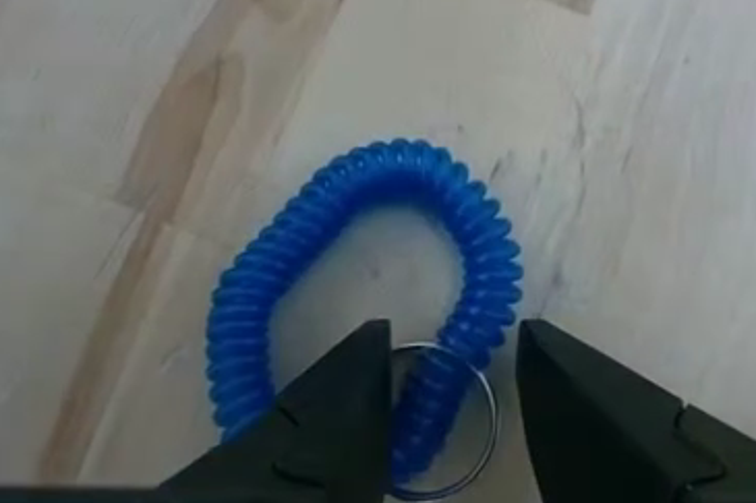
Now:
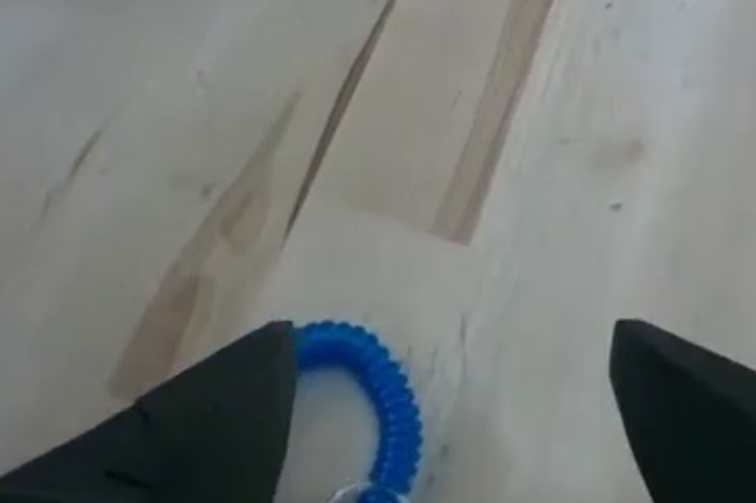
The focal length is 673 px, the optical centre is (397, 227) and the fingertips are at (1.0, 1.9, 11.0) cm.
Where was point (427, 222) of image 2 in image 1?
out of view
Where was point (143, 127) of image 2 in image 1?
out of view
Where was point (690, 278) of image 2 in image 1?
out of view
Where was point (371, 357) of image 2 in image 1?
[447, 181]
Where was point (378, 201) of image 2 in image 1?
out of view
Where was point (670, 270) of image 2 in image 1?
out of view
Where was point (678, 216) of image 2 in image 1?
out of view
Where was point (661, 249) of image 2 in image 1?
out of view
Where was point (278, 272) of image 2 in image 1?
[330, 44]
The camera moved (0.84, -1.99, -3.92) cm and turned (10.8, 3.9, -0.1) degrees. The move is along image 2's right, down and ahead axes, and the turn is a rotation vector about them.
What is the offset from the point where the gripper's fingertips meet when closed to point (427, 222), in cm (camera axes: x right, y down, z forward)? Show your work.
In image 1: out of view, so can't triangulate
Depth ≈ 17.1 cm
Right of the camera = (x - centre x) * depth / focal length = (427 - 397) * 17.1 / 673 = 0.8 cm
Down from the camera = (y - centre y) * depth / focal length = (222 - 227) * 17.1 / 673 = -0.1 cm
Offset = (right, down, depth) - fingertips = (0.8, -0.1, 17.1) - (1.0, 1.9, 11.0) = (-0.2, -2.0, 6.1) cm
Between the fingers? no
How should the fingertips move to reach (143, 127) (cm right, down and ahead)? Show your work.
In image 1: out of view, so can't triangulate
Depth ≈ 17.1 cm
Right of the camera = (x - centre x) * depth / focal length = (143 - 397) * 17.1 / 673 = -6.5 cm
Down from the camera = (y - centre y) * depth / focal length = (127 - 227) * 17.1 / 673 = -2.5 cm
Offset = (right, down, depth) - fingertips = (-6.5, -2.5, 17.1) - (1.0, 1.9, 11.0) = (-7.5, -4.4, 6.1) cm
Between the fingers? no
